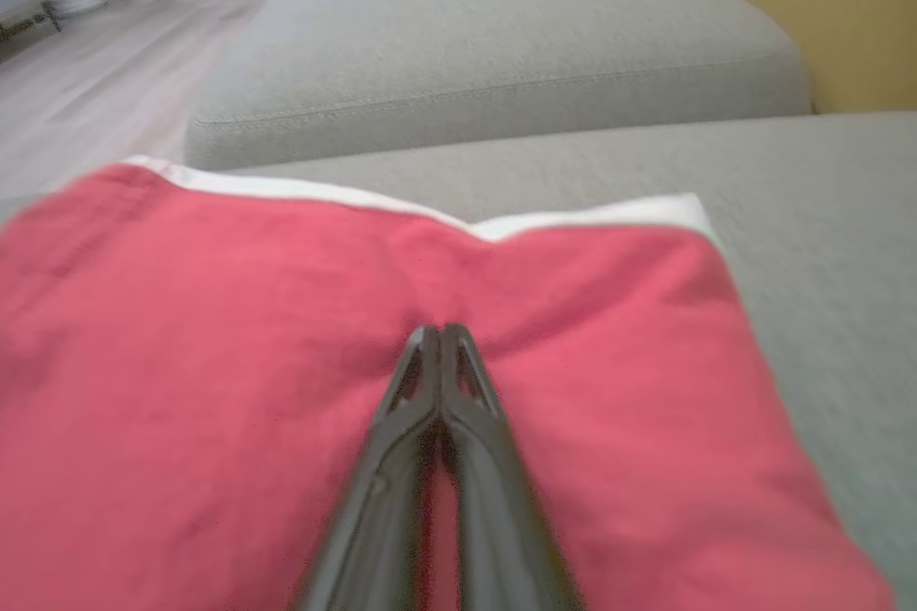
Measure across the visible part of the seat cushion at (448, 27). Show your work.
Actual span ≈ 48.2 cm
Edge pixels: (230, 49), (739, 0)
Span in the image = sqrt((739 - 230)^2 + (49 - 0)^2) = 511 px
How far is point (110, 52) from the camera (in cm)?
181.0
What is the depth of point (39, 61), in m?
1.873
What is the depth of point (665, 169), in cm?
19.1
